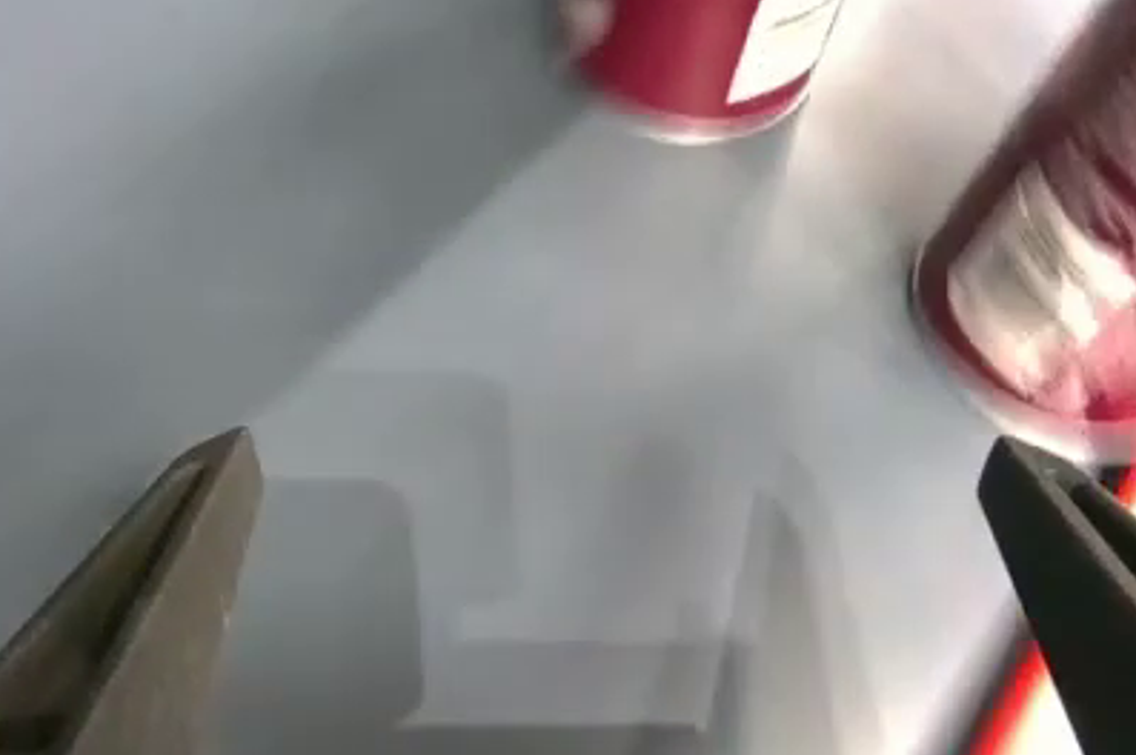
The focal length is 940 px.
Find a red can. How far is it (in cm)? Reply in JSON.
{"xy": [702, 50], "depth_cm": 20.4}
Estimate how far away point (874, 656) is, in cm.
17.5
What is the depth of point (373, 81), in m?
0.23
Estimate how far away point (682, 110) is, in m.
0.22
